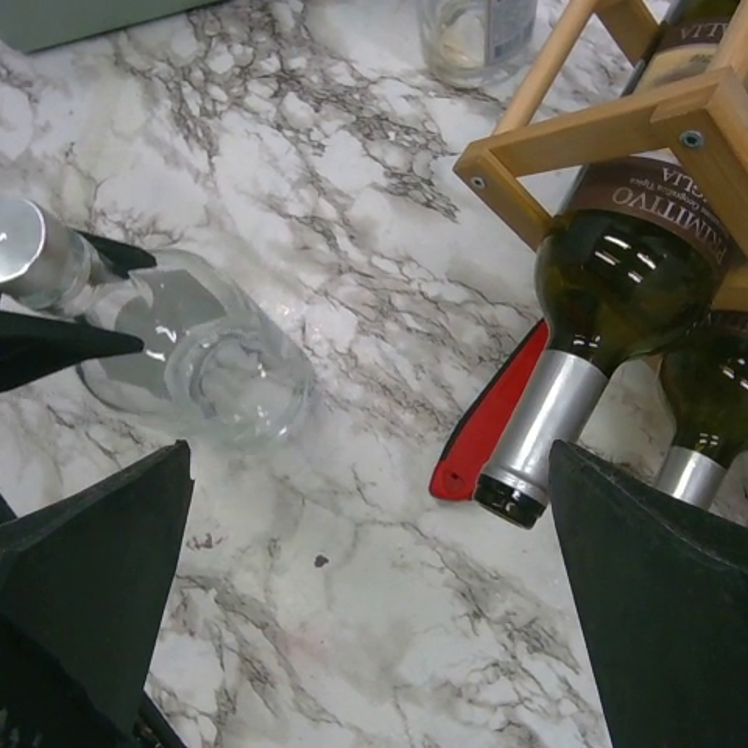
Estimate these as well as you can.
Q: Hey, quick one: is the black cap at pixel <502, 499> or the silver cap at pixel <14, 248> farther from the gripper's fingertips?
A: The silver cap
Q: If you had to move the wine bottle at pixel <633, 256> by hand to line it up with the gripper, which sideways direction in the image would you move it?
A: Left
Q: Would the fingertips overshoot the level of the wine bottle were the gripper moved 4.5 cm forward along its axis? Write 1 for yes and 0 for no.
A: 0
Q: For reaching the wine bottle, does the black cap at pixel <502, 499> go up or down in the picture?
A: Up
